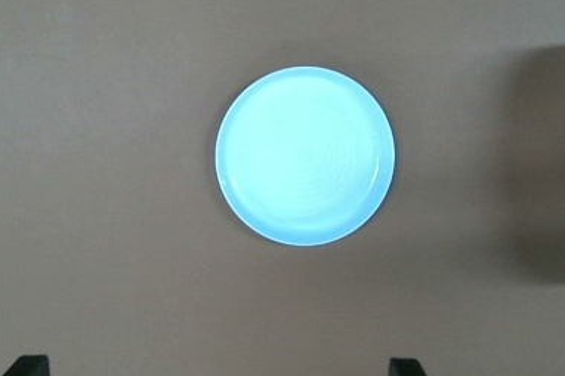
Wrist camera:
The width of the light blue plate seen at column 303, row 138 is 19 centimeters.
